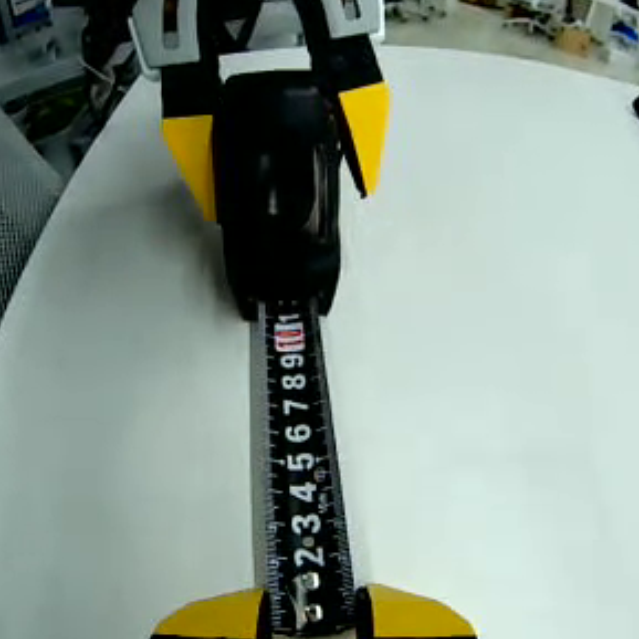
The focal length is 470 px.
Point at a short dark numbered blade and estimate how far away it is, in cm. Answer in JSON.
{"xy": [306, 531], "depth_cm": 12.7}
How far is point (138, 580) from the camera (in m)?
0.125
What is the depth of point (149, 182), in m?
0.254
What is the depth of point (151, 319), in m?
0.185
